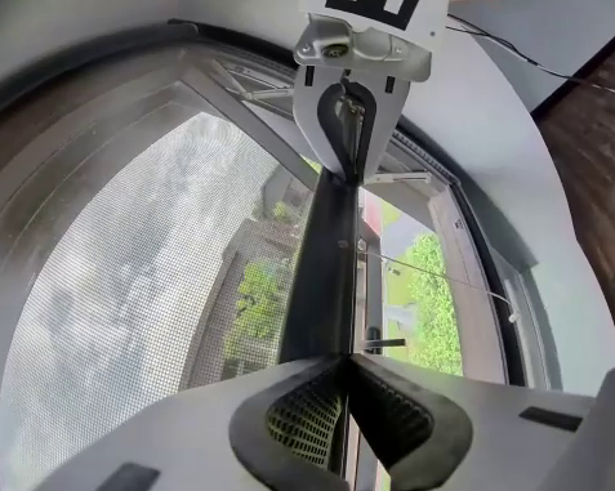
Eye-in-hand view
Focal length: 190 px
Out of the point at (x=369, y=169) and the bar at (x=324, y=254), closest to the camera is the bar at (x=324, y=254).
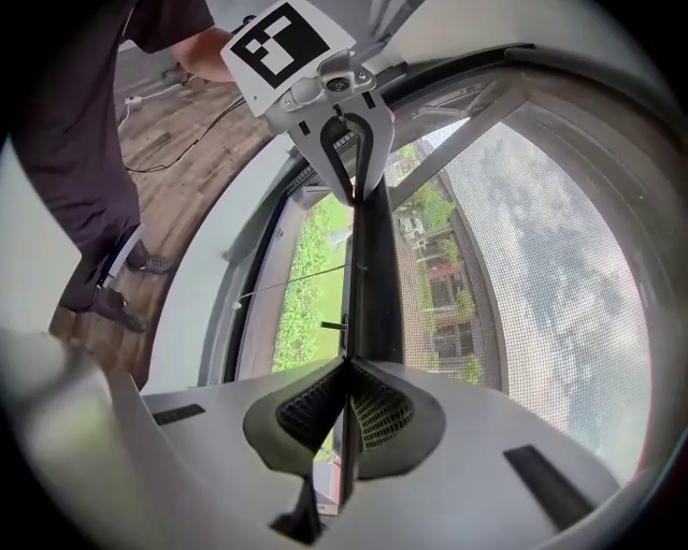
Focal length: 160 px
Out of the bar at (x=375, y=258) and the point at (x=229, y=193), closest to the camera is the bar at (x=375, y=258).
